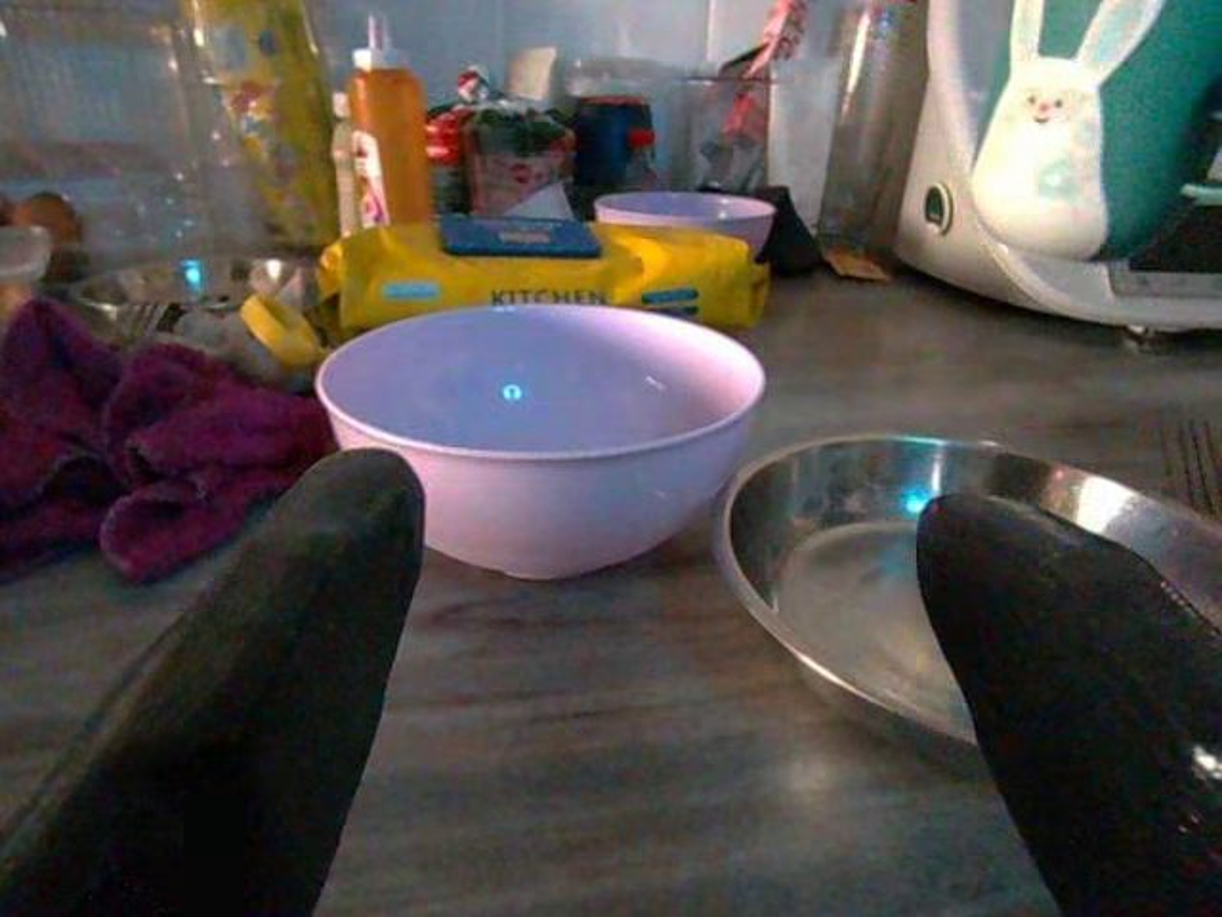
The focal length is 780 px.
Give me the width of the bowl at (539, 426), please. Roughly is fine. 117 mm.
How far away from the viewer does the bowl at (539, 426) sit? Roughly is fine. 295 mm.
